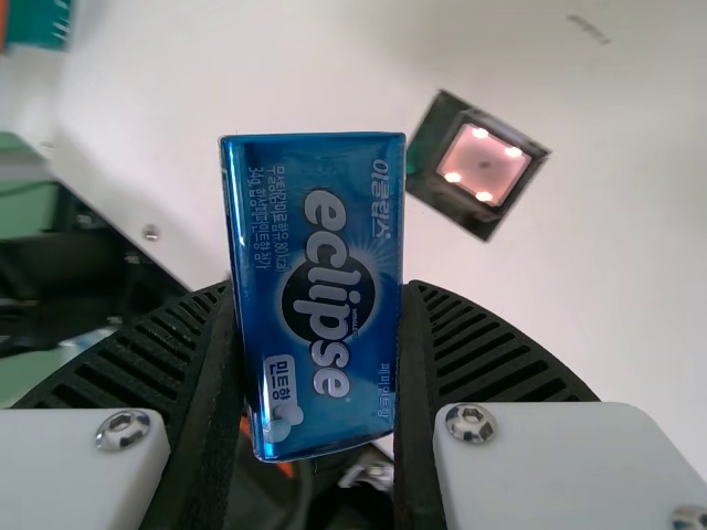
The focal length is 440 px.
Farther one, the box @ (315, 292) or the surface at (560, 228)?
the surface at (560, 228)
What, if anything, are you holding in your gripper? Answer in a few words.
A blue Eclipse mint tin
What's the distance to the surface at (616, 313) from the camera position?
0.228 m
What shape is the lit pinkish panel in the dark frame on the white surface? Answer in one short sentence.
It is roughly square.
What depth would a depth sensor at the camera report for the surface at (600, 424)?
0.062 m
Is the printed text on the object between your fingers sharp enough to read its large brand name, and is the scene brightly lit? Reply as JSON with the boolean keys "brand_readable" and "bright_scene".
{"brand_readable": true, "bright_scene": true}
